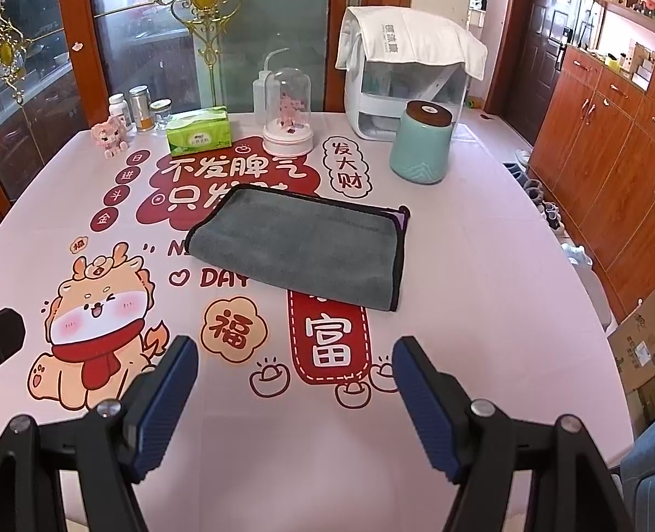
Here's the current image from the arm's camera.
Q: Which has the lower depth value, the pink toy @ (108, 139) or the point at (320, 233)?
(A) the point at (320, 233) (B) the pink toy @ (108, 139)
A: A
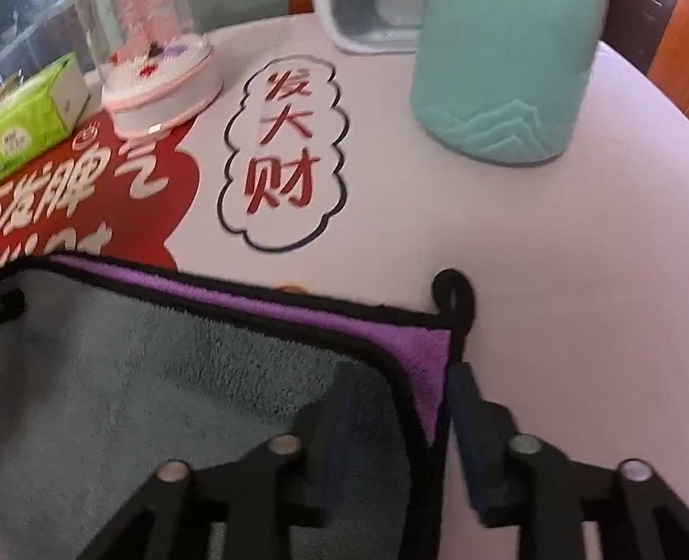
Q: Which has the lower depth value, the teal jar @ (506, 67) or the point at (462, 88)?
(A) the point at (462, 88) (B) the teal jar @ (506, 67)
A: B
